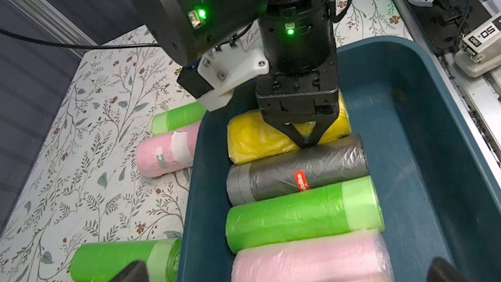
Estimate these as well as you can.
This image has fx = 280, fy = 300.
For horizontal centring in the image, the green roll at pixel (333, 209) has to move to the left.
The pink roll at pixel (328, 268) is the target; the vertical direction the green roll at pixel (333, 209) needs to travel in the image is down.
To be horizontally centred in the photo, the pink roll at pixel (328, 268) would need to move left.
